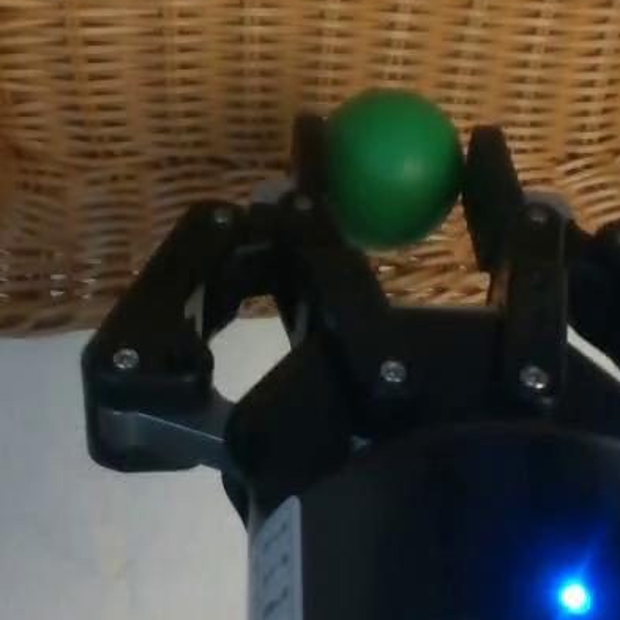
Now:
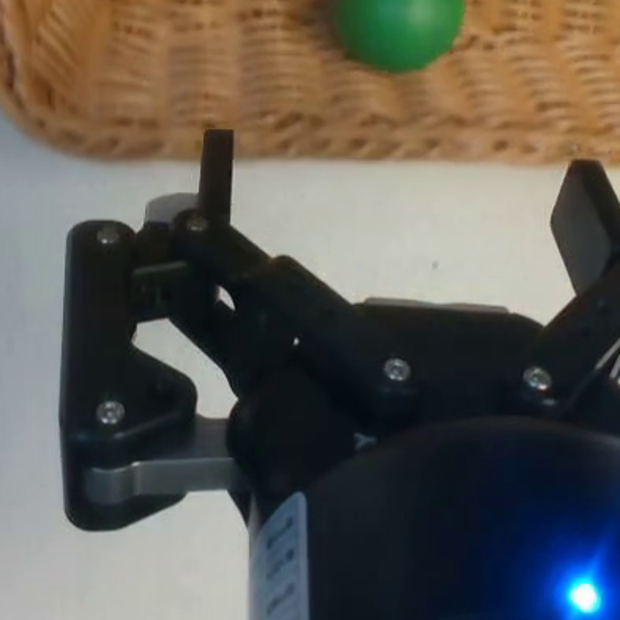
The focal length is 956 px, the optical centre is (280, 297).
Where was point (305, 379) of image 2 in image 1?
moved
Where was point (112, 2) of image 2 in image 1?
[17, 161]
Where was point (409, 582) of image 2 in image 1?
on the gripper
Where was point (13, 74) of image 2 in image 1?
out of view
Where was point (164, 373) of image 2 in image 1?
on the gripper
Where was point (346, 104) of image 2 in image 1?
hidden
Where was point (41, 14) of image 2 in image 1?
out of view
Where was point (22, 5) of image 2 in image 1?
out of view
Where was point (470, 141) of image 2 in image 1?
[405, 287]
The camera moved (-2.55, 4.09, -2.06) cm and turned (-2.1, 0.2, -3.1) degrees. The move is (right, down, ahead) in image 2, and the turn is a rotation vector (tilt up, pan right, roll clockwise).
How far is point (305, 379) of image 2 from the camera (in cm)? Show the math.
Same point in image 1: it moved, so can't triangulate
Depth by eye ≈ 14.7 cm
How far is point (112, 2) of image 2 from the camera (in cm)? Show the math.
Same point in image 1: (17, 161)
Lens distortion: small
With the camera's turn undone = (17, 161) rotated by (2.1, -0.2, 3.1) degrees = (21, 111)
Parallax in y = 111 − 2 = 109 px
Pixels from centre = 111 − 297 = -186 px
Depth = (focal length × move down − pixels from centre × move ahead) / parallax = (956 × 4.09 − (-186) × (-2.06)) / 109 = (3910.04 − 383.16) / 109 = 3526.88 / 109 = 32.4 cm
